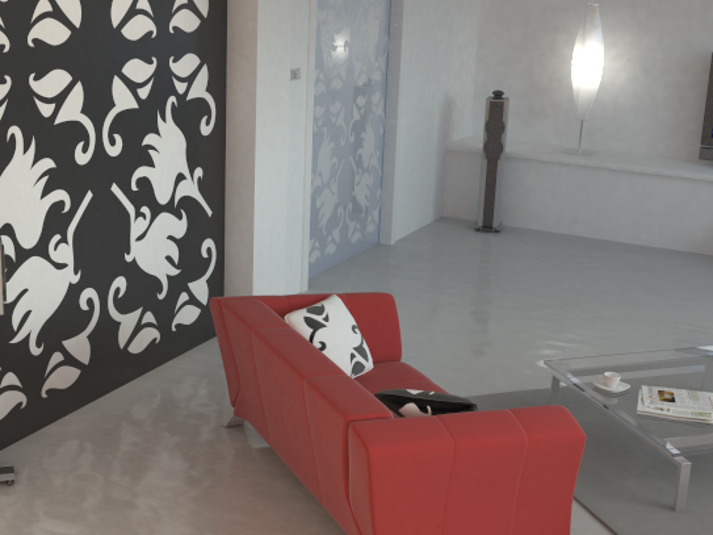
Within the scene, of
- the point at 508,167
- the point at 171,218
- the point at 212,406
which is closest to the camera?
the point at 212,406

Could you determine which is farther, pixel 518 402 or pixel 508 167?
pixel 508 167

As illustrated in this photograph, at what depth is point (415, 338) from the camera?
7181 millimetres

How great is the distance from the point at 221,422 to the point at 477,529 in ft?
6.10

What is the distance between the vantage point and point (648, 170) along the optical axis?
9.45 m

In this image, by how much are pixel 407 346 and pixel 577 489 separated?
1.97 meters

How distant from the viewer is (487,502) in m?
4.30

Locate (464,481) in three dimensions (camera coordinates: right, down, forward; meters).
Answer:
(0.39, 0.77, 4.21)

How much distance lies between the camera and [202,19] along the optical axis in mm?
6392

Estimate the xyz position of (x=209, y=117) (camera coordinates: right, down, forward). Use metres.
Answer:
(-0.84, -0.85, 6.61)

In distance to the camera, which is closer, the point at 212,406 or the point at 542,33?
the point at 212,406

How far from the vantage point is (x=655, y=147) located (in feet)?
32.9

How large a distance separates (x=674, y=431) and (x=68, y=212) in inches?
118

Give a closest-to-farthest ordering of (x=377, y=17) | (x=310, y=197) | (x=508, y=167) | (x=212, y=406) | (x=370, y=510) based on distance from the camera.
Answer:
(x=370, y=510), (x=212, y=406), (x=310, y=197), (x=377, y=17), (x=508, y=167)

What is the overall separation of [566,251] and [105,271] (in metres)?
4.53

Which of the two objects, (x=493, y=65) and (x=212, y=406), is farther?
(x=493, y=65)

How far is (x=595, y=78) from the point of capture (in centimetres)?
978

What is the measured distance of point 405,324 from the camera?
7442 millimetres

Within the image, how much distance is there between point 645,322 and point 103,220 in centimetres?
372

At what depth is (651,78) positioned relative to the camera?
390 inches

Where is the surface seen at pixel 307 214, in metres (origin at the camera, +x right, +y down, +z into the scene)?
(-0.33, -0.36, 7.89)

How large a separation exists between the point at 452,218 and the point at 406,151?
44.9 inches

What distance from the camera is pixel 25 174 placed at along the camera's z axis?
5265mm
